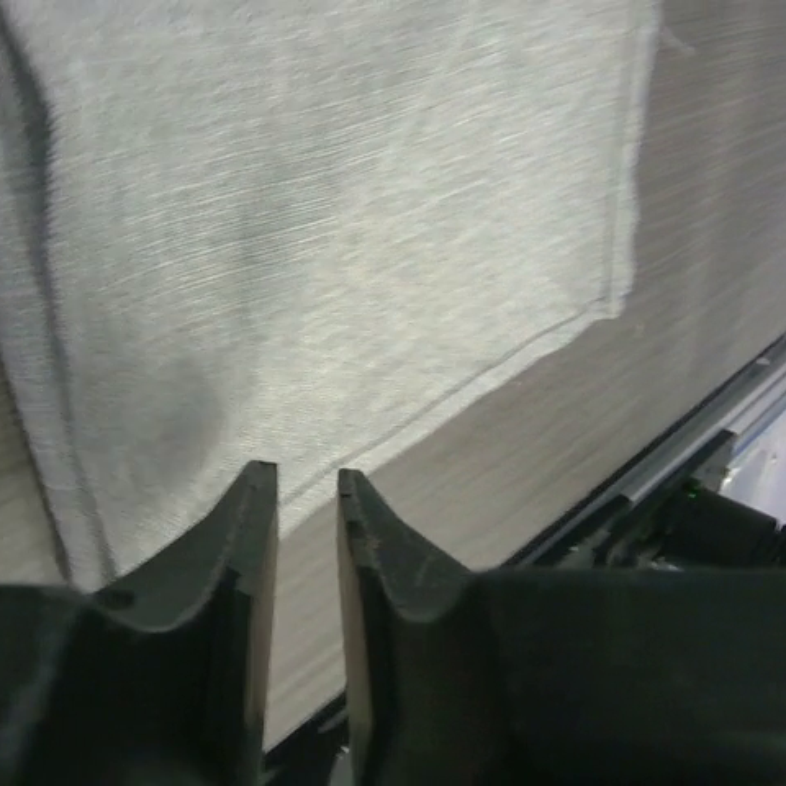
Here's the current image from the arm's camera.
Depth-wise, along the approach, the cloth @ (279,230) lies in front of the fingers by 0.057 meters.
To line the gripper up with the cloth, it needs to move 0.006 meters to the left.
